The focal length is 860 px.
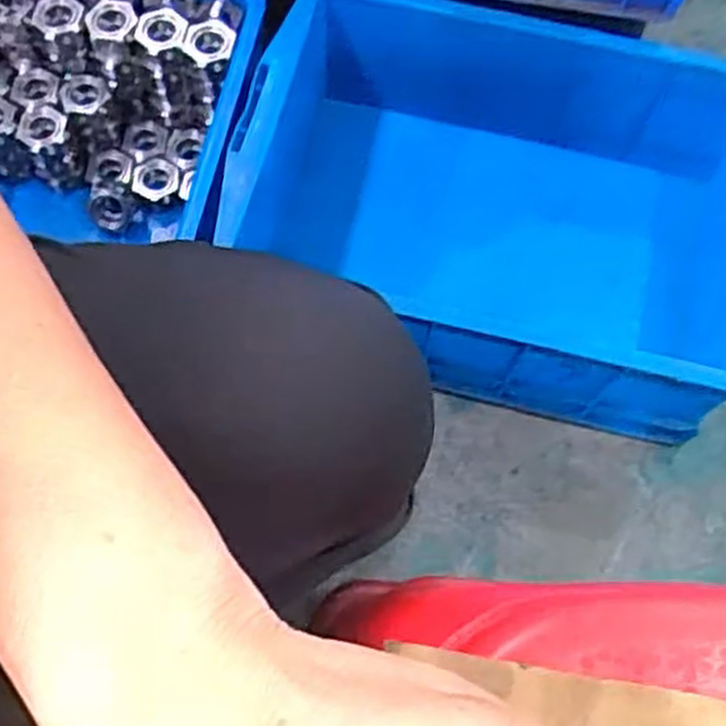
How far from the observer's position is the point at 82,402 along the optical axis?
20.7 cm

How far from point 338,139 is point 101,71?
237 mm

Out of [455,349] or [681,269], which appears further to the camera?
[681,269]

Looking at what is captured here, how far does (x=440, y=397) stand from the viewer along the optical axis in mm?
795

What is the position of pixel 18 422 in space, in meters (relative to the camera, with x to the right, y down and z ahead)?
(-0.079, 0.014, 0.195)

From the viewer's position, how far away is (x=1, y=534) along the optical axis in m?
0.18

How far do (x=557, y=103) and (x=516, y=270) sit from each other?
16.5 cm

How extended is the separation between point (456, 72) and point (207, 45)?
23.6 centimetres

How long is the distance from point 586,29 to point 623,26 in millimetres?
34

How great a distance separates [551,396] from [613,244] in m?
0.19

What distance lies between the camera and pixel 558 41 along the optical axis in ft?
2.49

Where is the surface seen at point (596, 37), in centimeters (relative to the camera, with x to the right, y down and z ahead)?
(20.5, -28.6, 76.2)

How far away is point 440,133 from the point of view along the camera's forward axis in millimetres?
895

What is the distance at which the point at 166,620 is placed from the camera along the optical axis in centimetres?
17.7

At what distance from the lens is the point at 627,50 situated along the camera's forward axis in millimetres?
759

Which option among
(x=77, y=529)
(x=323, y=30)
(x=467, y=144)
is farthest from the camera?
(x=467, y=144)

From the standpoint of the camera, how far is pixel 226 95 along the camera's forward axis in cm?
72.9

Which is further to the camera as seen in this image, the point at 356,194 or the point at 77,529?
the point at 356,194

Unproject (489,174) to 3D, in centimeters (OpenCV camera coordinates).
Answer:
(12.9, -19.2, 88.3)

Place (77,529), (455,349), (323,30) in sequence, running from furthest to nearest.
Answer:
(323,30), (455,349), (77,529)

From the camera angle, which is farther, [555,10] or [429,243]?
[429,243]

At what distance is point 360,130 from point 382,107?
3.2 cm

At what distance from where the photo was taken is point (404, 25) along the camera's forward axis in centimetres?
78.1
